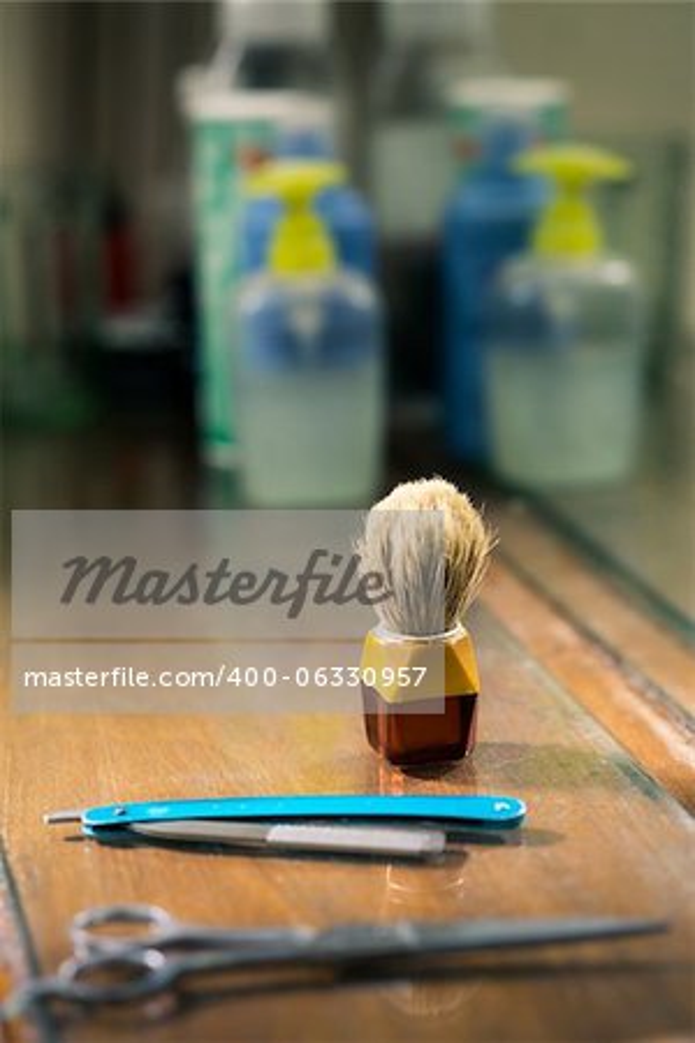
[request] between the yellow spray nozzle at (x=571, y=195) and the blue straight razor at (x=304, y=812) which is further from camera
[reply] the yellow spray nozzle
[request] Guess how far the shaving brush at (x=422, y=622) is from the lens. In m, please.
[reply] 1.07m
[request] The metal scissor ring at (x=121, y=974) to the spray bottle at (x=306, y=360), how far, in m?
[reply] 0.52m
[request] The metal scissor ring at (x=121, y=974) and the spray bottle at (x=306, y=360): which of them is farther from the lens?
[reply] the spray bottle
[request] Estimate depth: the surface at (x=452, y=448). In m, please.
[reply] 1.54m
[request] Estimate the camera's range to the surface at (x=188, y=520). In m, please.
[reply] 1.41m
